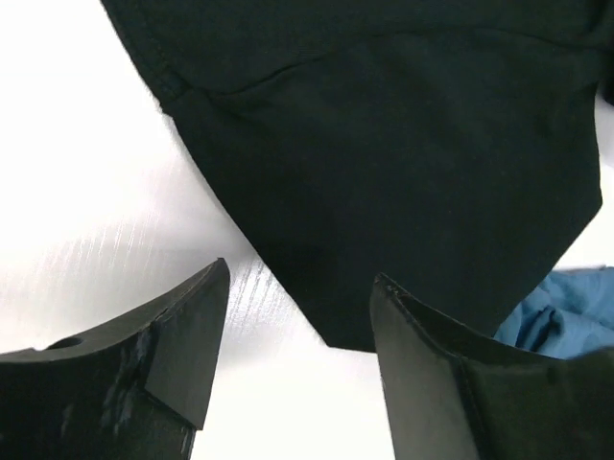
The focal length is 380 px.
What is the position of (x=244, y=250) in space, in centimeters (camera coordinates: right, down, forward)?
(-2.7, 0.7, 15.7)

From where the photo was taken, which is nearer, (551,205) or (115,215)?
(115,215)

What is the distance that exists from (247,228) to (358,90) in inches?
2.78

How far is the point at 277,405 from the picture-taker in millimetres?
191

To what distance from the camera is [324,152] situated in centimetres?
15.3

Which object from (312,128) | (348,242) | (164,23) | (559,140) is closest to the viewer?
(164,23)

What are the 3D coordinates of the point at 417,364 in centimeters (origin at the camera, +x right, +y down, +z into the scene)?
(2.5, 3.0, 8.5)

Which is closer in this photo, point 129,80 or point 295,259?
point 129,80

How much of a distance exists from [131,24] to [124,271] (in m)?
0.085

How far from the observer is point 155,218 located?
0.139 m

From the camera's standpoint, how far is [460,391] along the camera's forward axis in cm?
6.2

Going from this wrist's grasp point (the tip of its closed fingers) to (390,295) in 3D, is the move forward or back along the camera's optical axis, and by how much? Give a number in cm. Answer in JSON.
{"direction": "back", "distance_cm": 3.4}

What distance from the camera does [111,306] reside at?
0.143m

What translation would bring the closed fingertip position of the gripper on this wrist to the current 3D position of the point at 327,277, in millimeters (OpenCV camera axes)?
(15, 1, 25)

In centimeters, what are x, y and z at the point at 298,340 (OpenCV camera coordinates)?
(-0.5, 5.2, 18.4)

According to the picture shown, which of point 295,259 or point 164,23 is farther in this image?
point 295,259

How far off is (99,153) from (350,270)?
0.373 ft

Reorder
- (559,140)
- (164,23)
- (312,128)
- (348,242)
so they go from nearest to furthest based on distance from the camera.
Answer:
(164,23)
(312,128)
(348,242)
(559,140)

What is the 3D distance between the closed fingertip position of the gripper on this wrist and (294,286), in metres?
0.022

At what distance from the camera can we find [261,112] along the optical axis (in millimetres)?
137

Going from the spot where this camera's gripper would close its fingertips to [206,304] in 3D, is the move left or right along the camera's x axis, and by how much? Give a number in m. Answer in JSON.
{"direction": "left", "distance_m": 0.030}

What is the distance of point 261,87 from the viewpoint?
13.4 cm

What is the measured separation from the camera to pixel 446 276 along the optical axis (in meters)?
0.206

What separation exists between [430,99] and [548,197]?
0.109 meters

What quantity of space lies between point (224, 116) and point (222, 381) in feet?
0.387

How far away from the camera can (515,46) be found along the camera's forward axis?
0.571 feet

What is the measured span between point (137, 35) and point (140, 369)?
0.099 meters
